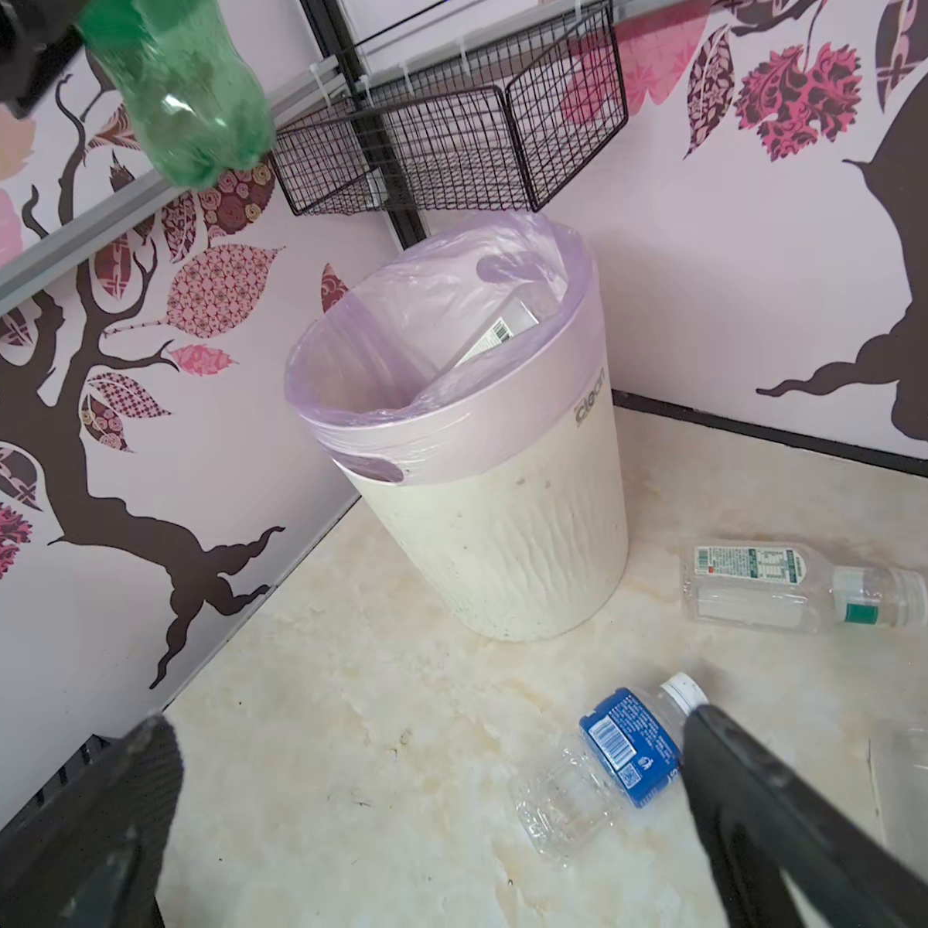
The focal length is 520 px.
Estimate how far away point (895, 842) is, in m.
0.330
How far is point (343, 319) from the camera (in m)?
0.504
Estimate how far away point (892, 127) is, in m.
0.387
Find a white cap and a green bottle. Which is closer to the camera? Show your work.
White cap: at (679, 687), depth ≈ 39.5 cm
Green bottle: at (179, 72), depth ≈ 22.6 cm
Compare the depths: 22.6 < 39.5
Closer: green bottle
